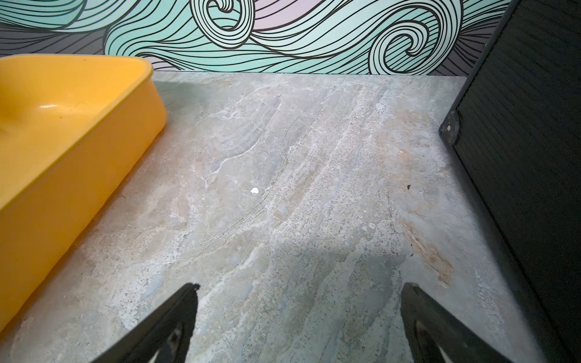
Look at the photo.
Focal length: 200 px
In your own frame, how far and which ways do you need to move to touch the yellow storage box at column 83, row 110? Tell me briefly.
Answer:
Roughly 13.0 inches to the left, 1.4 inches up and 10.2 inches forward.
